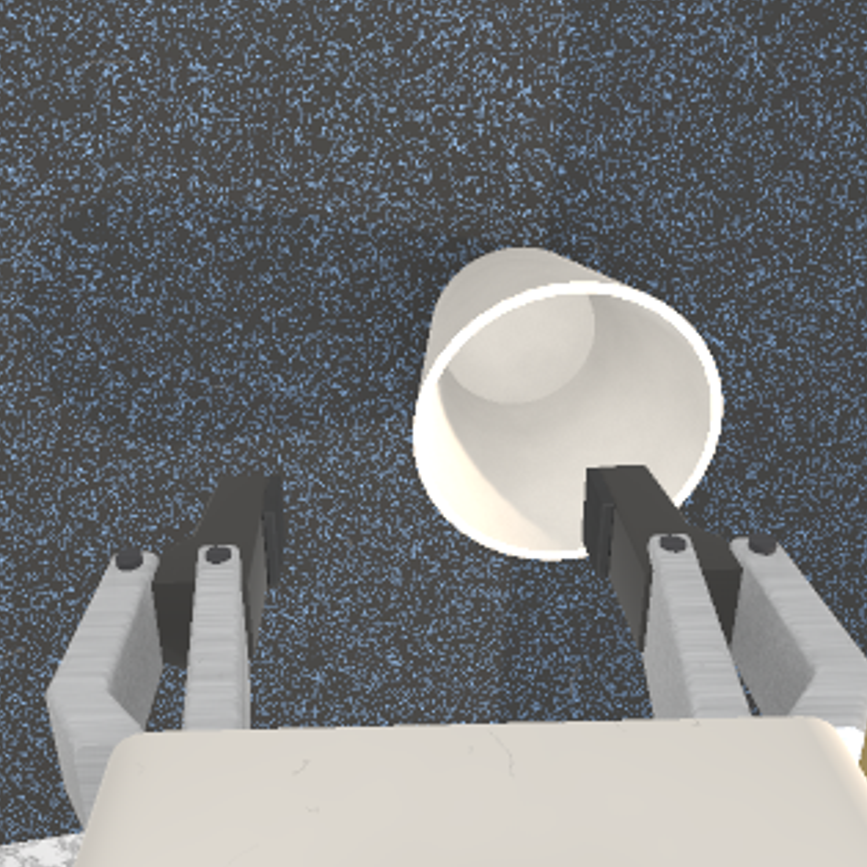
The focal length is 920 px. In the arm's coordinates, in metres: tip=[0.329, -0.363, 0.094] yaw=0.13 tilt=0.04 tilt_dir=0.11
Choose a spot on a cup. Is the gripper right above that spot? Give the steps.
Cup: at (554, 397)
Where the gripper would land: (389, 283)
Error right in the image ≈ 0.059 m
Error up in the image ≈ -0.043 m
Image right, in the arm's axes = (cos(yaw), sin(yaw)) = (cos(0.13), sin(0.13)) = (0.992, 0.130)
Image up, in the arm's axes = (-sin(yaw), cos(yaw)) = (-0.130, 0.992)
Move = error right × image right + error up × image up = 0.059 × (0.992, 0.130) + (-0.043) × (-0.130, 0.992) = (0.064, -0.035) m
Target = tip + move = (0.329, -0.363) + (0.064, -0.035) = (0.393, -0.398) m
Length of the move = √(0.064² + (-0.035)²) = 0.073 m
Lined up (within 0.02 m)? 0.073 ≥ 0.02, so no
